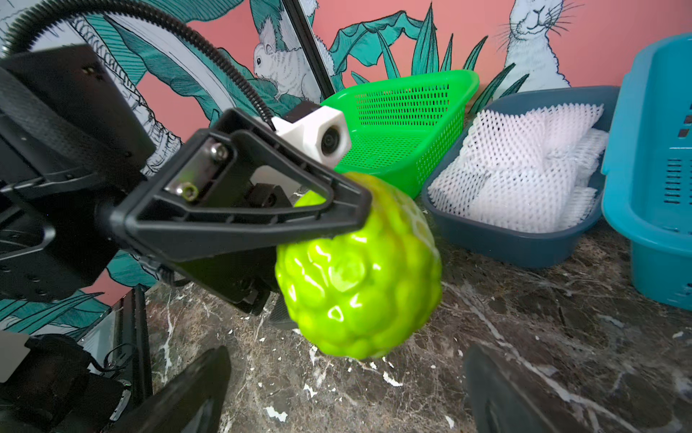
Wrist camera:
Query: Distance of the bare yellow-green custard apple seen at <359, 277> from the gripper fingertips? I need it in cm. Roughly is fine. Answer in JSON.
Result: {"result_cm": 4}
